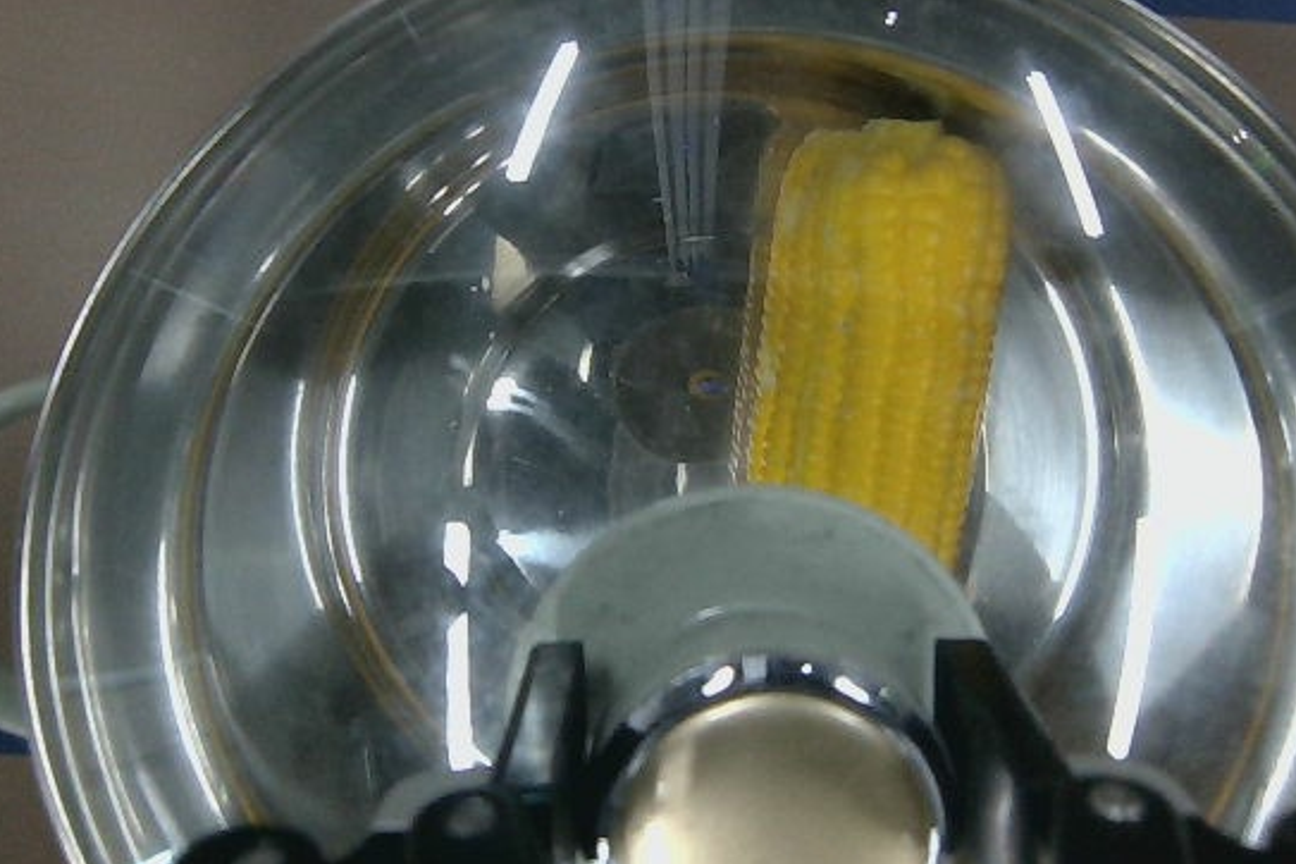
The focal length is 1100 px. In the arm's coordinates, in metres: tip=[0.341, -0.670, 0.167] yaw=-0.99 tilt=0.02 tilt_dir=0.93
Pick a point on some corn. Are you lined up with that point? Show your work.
Corn: at (879, 258)
Going straight down, the gripper lands at: (760, 708)
Gap right in the image ≈ 0.030 m
Gap up in the image ≈ 0.062 m
Image right, in the arm's axes = (cos(yaw), sin(yaw)) = (cos(-0.99), sin(-0.99)) = (0.549, -0.836)
Image up, in the arm's axes = (-sin(yaw), cos(yaw)) = (0.836, 0.549)
Move = gap right × image right + gap up × image up = 0.030 × (0.549, -0.836) + 0.062 × (0.836, 0.549) = (0.068, 0.009) m
New position = tip + move = (0.341, -0.670) + (0.068, 0.009) = (0.409, -0.661) m
Length of the move = √(0.068² + 0.009²) = 0.069 m
Lined up (within 0.02 m)? 0.069 ≥ 0.02, so no
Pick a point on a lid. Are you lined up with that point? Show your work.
Lid: at (409, 337)
Going straight down, the gripper lands at: (760, 708)
Gap right in the image ≈ -0.075 m
Gap up in the image ≈ 0.044 m
Image right, in the arm's axes = (cos(yaw), sin(yaw)) = (cos(-0.99), sin(-0.99)) = (0.549, -0.836)
Image up, in the arm's axes = (-sin(yaw), cos(yaw)) = (0.836, 0.549)
Move = gap right × image right + gap up × image up = -0.075 × (0.549, -0.836) + 0.044 × (0.836, 0.549) = (-0.004, 0.087) m
New position = tip + move = (0.341, -0.670) + (-0.004, 0.087) = (0.337, -0.583) m
Length of the move = √((-0.004)² + 0.087²) = 0.087 m
Lined up (within 0.02 m)? 0.087 ≥ 0.02, so no
